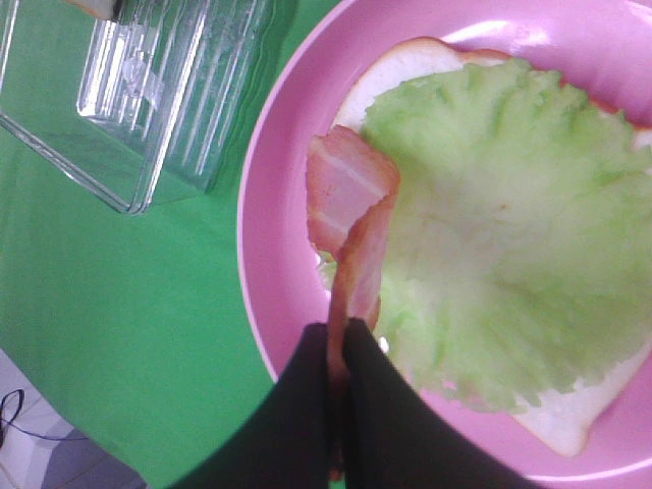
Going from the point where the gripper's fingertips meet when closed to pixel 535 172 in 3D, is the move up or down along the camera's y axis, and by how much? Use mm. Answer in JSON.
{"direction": "up", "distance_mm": 48}

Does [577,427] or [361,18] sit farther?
[361,18]

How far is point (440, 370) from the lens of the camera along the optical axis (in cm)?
18.4

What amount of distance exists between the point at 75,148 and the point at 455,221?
203 millimetres

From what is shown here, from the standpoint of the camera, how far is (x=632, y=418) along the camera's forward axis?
0.175 m

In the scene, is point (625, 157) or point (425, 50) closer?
point (625, 157)

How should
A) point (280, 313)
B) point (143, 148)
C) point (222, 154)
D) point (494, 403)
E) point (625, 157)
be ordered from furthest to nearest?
point (143, 148), point (222, 154), point (280, 313), point (494, 403), point (625, 157)

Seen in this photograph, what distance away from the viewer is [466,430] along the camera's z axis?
0.203 m

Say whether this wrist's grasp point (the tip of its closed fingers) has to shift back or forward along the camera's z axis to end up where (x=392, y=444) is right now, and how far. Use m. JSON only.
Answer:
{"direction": "back", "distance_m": 0.051}

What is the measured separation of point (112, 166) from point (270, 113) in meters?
0.104

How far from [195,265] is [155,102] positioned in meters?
0.092

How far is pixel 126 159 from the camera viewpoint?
0.279 meters

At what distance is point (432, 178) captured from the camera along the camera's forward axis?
178 mm

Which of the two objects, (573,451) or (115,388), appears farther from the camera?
(115,388)

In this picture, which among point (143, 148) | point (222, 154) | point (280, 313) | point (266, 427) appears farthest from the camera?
point (143, 148)

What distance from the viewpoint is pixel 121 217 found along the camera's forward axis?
1.010 ft

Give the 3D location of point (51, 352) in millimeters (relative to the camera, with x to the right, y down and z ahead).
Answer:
(-192, 89, 361)

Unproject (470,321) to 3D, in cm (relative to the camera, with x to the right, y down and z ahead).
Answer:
(4.9, 3.3, 17.3)

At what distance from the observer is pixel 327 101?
212 mm

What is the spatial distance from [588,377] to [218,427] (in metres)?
0.199

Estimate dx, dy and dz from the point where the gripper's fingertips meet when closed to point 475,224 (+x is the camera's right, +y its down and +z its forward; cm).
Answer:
(5.0, -3.2, 5.0)

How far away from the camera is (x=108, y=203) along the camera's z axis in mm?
227

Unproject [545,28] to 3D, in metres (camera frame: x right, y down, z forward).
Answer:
(0.075, -0.068, 0.176)

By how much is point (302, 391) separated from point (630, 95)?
14.7cm

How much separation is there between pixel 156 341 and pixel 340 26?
20.9 centimetres

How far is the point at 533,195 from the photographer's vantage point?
0.527 ft

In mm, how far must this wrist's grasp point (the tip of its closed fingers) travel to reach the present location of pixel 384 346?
80
